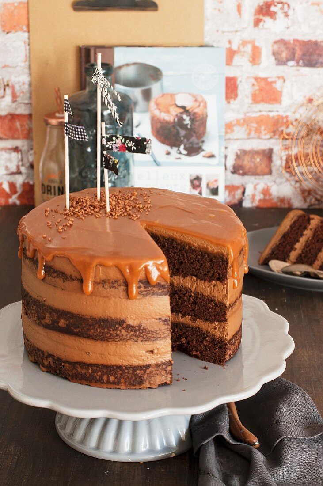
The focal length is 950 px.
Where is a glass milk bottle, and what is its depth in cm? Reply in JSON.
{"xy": [53, 158], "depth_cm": 117.3}
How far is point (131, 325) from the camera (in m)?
0.698
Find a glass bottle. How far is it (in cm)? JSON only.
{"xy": [89, 124], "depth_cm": 110.9}
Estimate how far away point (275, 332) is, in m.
0.780
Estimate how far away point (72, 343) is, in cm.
71.0
